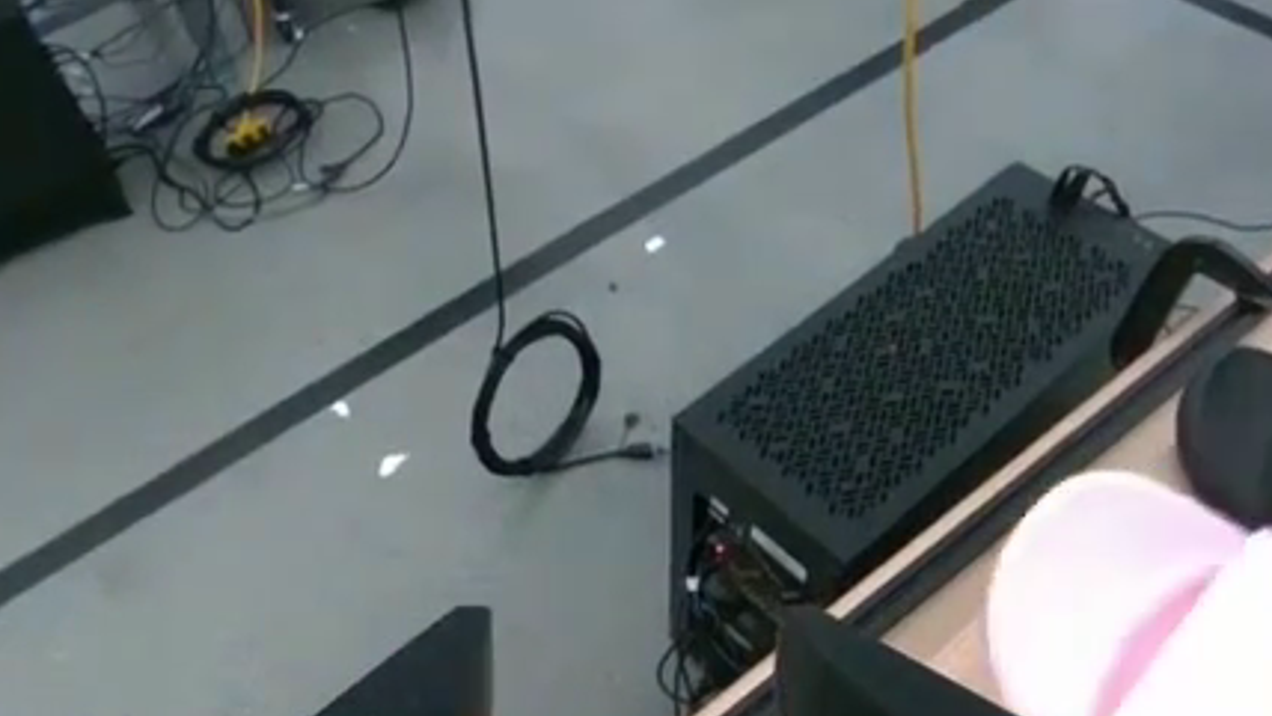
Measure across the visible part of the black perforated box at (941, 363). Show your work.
True span ~ 66.2 cm
Edges: (673, 569), (1128, 220)
Span in the image = sqrt((1128 - 673)**2 + (569 - 220)**2) = 573 px
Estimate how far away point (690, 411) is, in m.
1.018
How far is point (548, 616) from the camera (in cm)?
154.7
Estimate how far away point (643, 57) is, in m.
2.352
